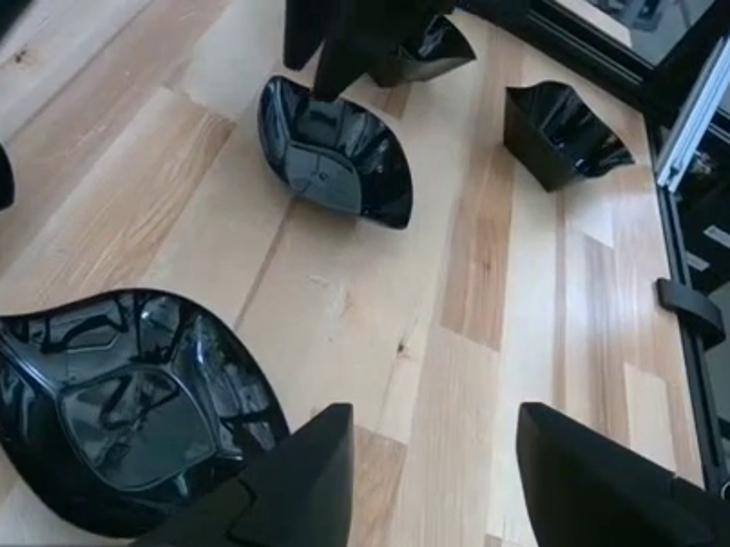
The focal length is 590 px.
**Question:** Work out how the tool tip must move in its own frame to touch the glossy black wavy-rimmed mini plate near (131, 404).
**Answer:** Left: 3.8 inches, down: 1.3 inches and forward: 3.1 inches

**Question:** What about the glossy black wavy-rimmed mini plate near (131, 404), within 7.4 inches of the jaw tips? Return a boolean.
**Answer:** True

